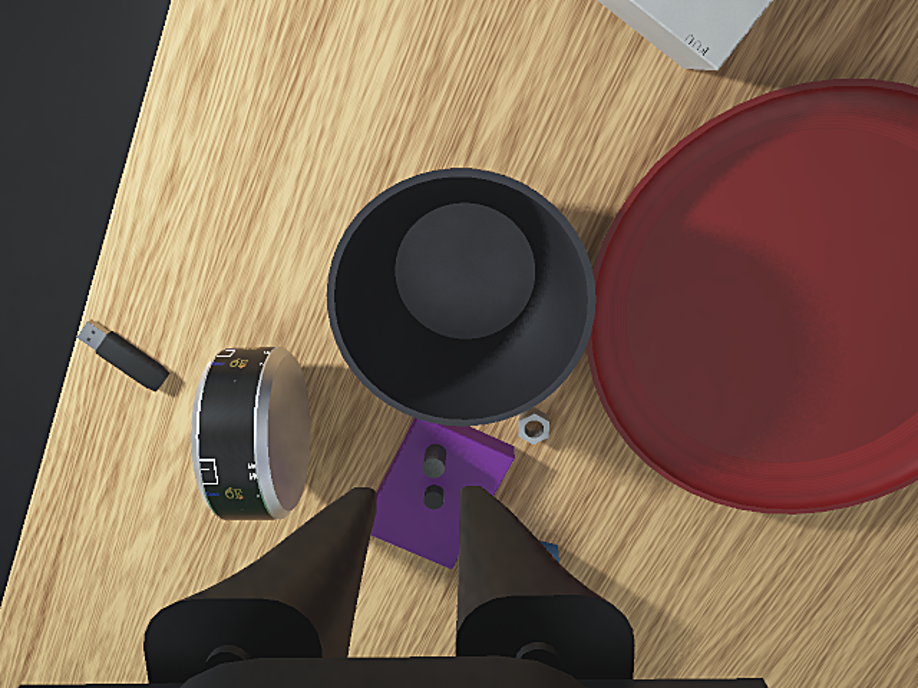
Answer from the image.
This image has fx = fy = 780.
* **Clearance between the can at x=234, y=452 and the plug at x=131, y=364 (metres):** 0.040
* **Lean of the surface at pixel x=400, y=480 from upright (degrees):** 90
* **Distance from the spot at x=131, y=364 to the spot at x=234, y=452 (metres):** 0.110
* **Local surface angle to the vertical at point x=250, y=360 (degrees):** 10
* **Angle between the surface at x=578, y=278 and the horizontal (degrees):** 78
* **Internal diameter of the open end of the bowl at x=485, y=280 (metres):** 0.111
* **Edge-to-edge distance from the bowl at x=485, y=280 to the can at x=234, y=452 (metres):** 0.035
